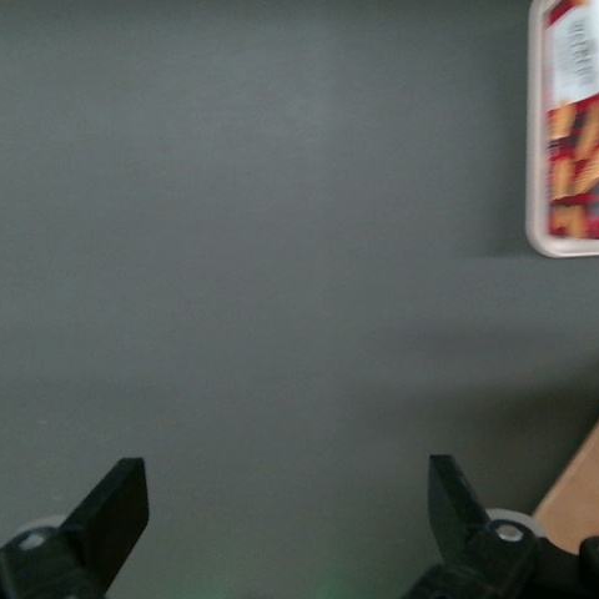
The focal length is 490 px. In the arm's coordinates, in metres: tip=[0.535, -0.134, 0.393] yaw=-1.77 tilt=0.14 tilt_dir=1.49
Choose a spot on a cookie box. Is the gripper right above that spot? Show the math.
Cookie box: pixel (592, 139)
Where the gripper would land: (354, 289)
Gap right in the image ≈ 0.205 m
Gap up in the image ≈ 0.142 m
Image right, in the arm's axes = (cos(yaw), sin(yaw)) = (cos(-1.77), sin(-1.77)) = (-0.198, -0.980)
Image up, in the arm's axes = (-sin(yaw), cos(yaw)) = (0.980, -0.198)
Move = gap right × image right + gap up × image up = 0.205 × (-0.198, -0.980) + 0.142 × (0.980, -0.198) = (0.099, -0.229) m
Target = tip + move = (0.535, -0.134) + (0.099, -0.229) = (0.634, -0.363) m
Length of the move = √(0.099² + (-0.229)²) = 0.249 m
Lined up (within 0.02 m)? 0.249 ≥ 0.02, so no
